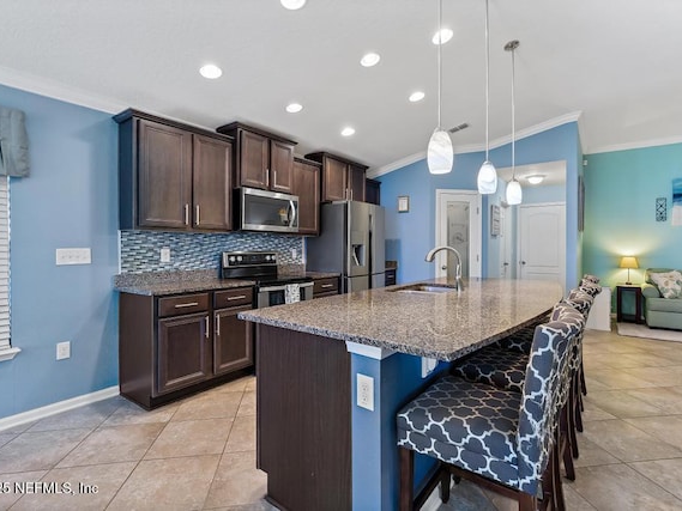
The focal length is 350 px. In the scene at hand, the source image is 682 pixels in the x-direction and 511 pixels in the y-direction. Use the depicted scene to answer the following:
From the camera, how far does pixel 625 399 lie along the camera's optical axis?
272cm

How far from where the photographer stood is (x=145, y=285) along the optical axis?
2825 millimetres

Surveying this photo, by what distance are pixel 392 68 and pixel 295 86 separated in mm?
838

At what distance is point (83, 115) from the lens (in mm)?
2639

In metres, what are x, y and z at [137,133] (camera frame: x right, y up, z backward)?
(-1.52, 0.91, -2.67)

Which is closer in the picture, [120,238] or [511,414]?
[511,414]

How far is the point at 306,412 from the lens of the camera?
1436 millimetres

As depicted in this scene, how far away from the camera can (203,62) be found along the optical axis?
2.51 metres

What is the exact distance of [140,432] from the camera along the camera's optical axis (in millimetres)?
2255

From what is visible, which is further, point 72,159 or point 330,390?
point 72,159

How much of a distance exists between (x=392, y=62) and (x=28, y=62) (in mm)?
2506

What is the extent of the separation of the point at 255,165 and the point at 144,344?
182cm

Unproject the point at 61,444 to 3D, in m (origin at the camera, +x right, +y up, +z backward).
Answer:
(-1.64, -1.12, -2.12)

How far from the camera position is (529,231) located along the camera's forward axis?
7.04 metres

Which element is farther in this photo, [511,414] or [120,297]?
[120,297]

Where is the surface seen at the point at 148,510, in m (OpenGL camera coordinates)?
(-0.85, -1.13, -1.58)

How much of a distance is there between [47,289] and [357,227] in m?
2.88

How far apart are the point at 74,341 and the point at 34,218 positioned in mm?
907

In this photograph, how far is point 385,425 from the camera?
1.24 m

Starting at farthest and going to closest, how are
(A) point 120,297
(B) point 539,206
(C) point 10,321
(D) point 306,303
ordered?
(B) point 539,206
(A) point 120,297
(C) point 10,321
(D) point 306,303

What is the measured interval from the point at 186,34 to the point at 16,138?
50.2 inches

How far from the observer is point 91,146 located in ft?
8.83

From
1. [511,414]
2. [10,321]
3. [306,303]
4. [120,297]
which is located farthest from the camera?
[120,297]
